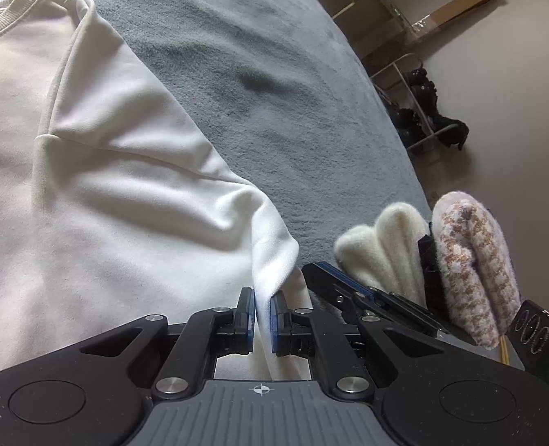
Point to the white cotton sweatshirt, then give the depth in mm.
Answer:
(89, 184), 136 mm

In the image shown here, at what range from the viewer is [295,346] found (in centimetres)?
9.7

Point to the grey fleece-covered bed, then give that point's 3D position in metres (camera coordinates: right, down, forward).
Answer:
(261, 79), at (-0.012, -0.148, 0.292)

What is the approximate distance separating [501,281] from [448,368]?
0.584 feet

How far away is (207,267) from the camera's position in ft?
0.546

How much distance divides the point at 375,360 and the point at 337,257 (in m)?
0.190

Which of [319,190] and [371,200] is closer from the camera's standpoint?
[319,190]

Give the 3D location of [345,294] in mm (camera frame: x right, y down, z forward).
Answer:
(47, 47, 197)

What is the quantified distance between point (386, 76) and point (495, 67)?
1.997 feet

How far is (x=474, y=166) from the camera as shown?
1268mm

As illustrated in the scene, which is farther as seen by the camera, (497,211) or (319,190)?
(497,211)

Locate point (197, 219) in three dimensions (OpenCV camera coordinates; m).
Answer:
(-0.044, -0.002, 0.171)

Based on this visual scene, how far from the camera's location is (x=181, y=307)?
14.6 cm

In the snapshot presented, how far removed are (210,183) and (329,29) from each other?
653mm

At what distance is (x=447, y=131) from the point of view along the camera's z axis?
1.172 meters

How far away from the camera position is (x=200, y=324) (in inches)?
3.55

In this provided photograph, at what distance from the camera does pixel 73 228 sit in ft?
0.402

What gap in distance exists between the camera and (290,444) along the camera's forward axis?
0.045 m

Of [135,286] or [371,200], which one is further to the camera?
[371,200]
